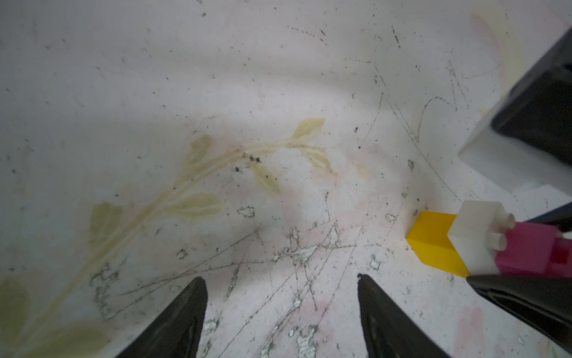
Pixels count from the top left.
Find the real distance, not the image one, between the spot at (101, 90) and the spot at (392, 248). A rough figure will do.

About 22 centimeters, straight-line.

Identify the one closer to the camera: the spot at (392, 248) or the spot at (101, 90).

the spot at (101, 90)

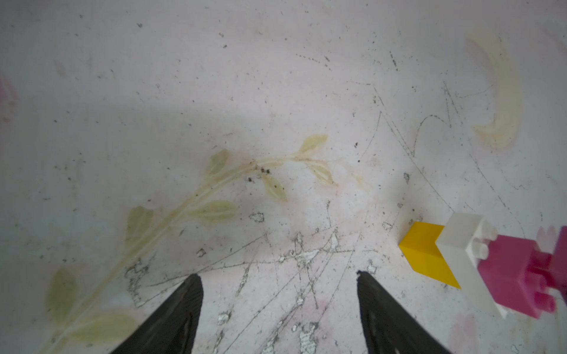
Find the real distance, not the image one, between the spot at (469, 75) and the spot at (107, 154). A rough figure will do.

About 37 centimeters, straight-line.

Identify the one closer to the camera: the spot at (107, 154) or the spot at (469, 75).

the spot at (107, 154)

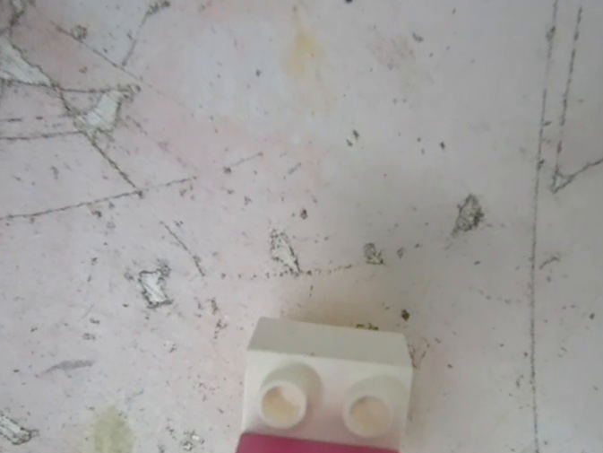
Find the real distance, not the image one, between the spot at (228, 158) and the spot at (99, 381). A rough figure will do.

About 7 centimeters, straight-line.

